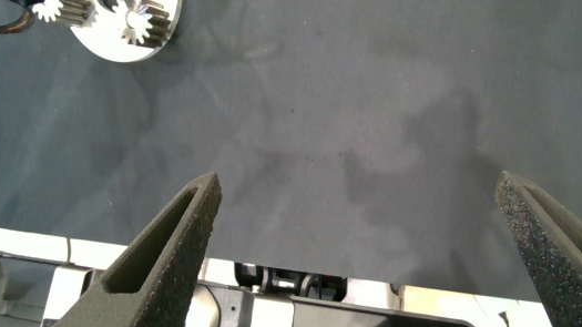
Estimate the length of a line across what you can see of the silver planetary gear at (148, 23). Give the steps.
Actual size ≈ 4.0 cm
Edge pixels: (121, 23), (170, 23)
Apparent size = 170 - 121 = 49 px
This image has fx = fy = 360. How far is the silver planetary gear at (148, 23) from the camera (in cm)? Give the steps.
Depth = focal length * actual size / apparent size = 360 * 4.0 / 49 = 29.4 cm
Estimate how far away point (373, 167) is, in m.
0.319
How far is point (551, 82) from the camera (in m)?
0.266
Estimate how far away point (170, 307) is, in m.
0.087
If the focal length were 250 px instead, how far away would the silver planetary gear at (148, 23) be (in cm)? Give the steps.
Depth = focal length * actual size / apparent size = 250 * 4.0 / 49 = 20.4 cm
